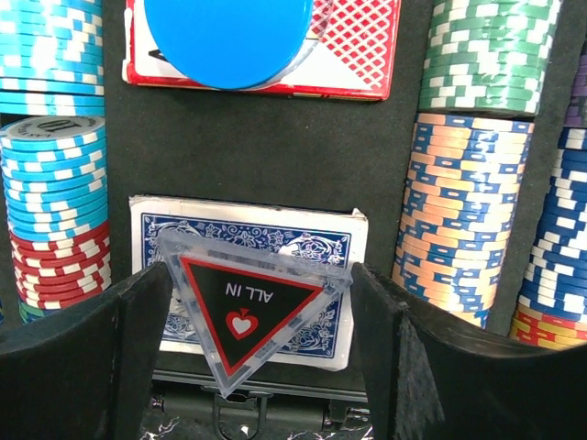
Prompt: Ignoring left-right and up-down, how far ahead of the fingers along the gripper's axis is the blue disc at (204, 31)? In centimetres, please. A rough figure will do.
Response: That'd be 4 cm.

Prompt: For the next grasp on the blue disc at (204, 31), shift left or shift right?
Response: The answer is left.

